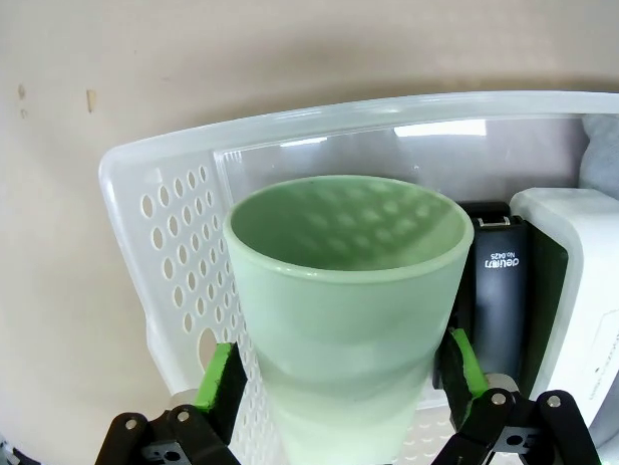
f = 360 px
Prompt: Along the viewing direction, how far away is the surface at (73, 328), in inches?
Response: The surface at (73, 328) sits about 8.8 inches away.

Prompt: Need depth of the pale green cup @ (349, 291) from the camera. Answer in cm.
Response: It's about 9.0 centimetres away.

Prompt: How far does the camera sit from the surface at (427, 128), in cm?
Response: Around 16.1 centimetres.

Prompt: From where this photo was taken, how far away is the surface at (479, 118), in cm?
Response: Roughly 15.5 centimetres from the viewpoint.

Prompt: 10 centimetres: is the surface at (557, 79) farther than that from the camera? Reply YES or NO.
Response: YES

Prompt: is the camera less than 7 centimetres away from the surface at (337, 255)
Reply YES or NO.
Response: NO

